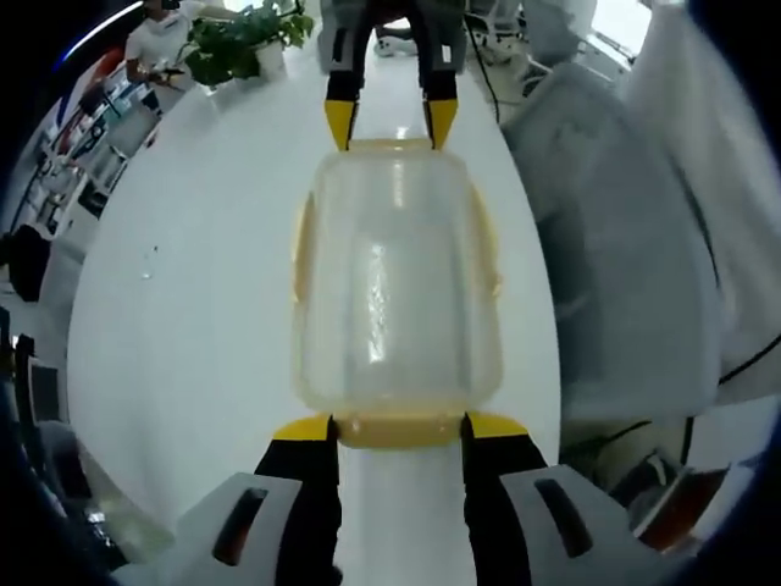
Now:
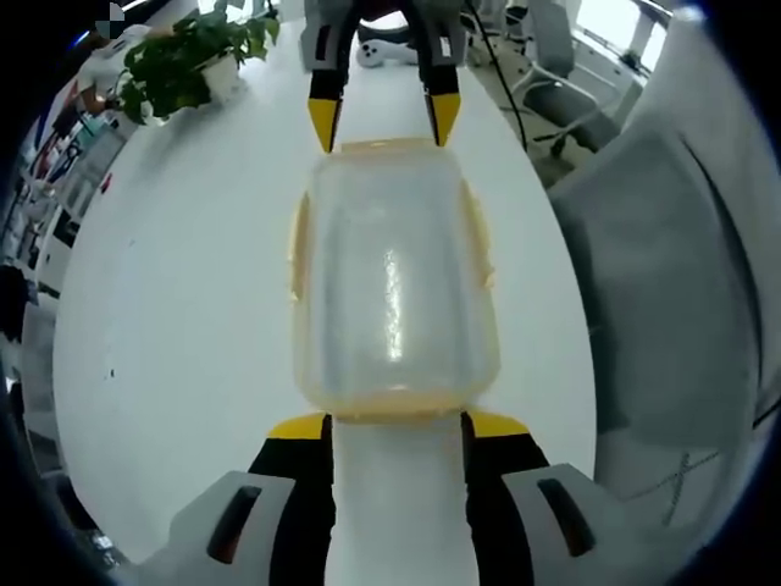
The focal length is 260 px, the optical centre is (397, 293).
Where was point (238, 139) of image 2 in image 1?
[285, 99]
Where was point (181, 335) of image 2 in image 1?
[234, 201]
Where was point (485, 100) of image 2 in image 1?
[466, 78]
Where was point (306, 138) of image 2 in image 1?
hidden
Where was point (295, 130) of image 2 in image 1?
hidden
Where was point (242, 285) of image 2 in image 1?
[288, 167]
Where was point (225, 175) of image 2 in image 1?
[277, 118]
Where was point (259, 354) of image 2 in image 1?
[294, 199]
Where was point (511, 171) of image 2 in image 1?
[474, 115]
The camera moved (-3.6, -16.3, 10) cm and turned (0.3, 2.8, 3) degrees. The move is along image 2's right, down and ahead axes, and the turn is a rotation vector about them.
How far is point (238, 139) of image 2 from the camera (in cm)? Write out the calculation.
Match in image 1: (285, 99)
Lens distortion: too large to triangulate
Estimated depth ≈ 29.3 cm
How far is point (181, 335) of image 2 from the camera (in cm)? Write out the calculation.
Match in image 1: (234, 201)
Lens distortion: too large to triangulate
Estimated depth ≈ 19.8 cm
